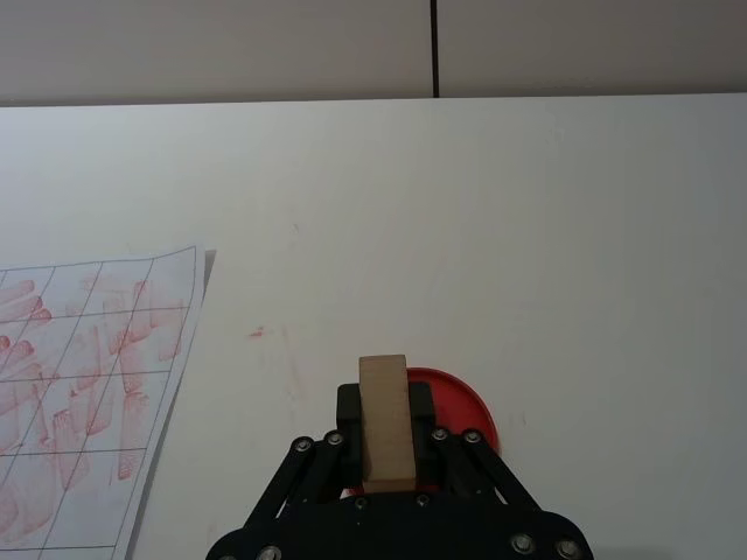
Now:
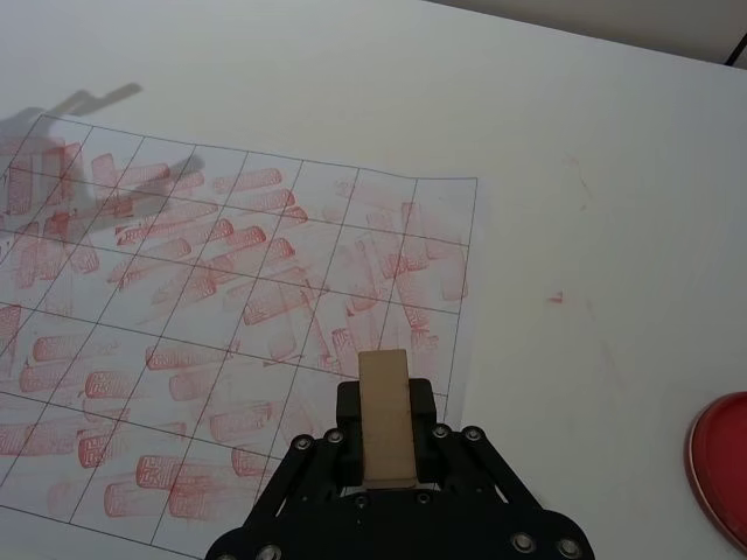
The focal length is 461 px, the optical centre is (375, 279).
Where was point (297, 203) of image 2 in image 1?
[44, 306]
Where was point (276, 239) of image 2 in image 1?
[18, 343]
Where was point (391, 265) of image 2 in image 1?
[118, 341]
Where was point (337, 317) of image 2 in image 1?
[61, 401]
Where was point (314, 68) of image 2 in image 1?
[75, 186]
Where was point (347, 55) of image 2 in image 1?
[104, 169]
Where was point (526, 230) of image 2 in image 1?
[241, 280]
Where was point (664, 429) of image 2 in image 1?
hidden
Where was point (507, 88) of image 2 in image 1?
[238, 162]
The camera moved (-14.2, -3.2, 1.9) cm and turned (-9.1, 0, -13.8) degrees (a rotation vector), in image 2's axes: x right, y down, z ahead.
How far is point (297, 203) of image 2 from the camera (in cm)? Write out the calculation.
In image 1: (44, 306)
Lens distortion: small
With the camera's turn undone = (44, 306) rotated by (9.1, 0, 13.8) degrees = (50, 152)
Shift in x = 50 - 297 = -247 px
Pixels from centre = 50 - 375 = -325 px
Depth = (focal length × move right - pixels from centre × move ahead) / shift = (461 × (-14.2) - (-325) × 1.9) / (-247) = (-6546.2 - (-617.5)) / (-247) = -5928.7 / (-247) = 24.0 cm
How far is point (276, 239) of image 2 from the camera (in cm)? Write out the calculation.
In image 1: (18, 343)
Lens distortion: small
With the camera's turn undone = (18, 343) rotated by (9.1, 0, 13.8) degrees = (20, 183)
Shift in x = 20 - 276 = -256 px
Pixels from centre = 20 - 375 = -355 px
Depth = (focal length × move right - pixels from centre × move ahead) / shift = (461 × (-14.2) - (-355) × 1.9) / (-256) = (-6546.2 - (-674.5)) / (-256) = -5871.7 / (-256) = 22.9 cm
